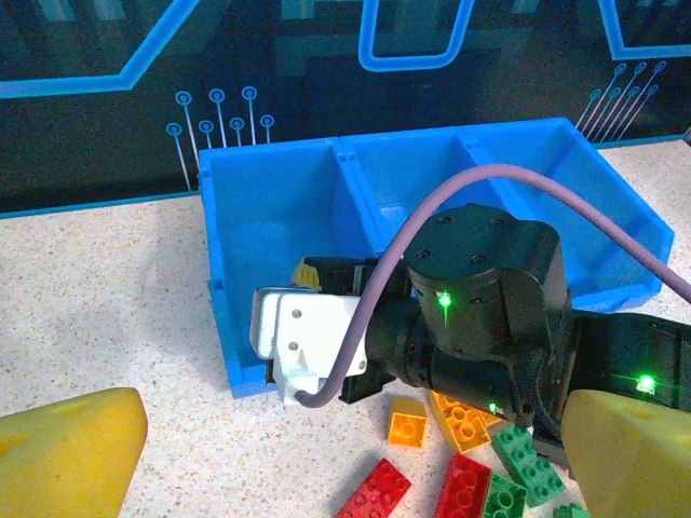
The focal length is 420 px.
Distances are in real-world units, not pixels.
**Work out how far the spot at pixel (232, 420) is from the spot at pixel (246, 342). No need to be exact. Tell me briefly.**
About 76 mm apart.

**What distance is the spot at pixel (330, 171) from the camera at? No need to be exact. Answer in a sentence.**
It's 484 mm away.

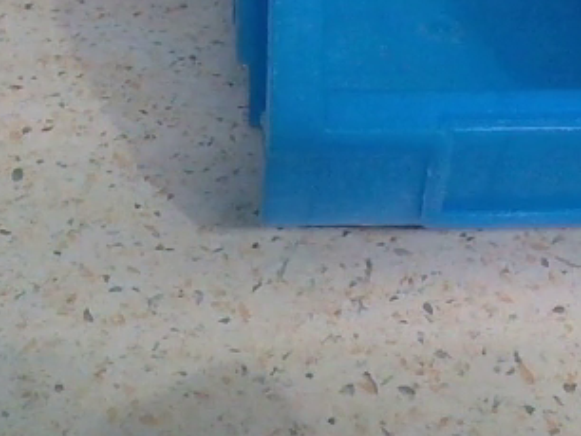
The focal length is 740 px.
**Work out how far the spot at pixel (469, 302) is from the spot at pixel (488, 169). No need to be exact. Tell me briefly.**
About 44 mm apart.

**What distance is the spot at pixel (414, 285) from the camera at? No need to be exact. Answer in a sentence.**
It's 205 mm away.

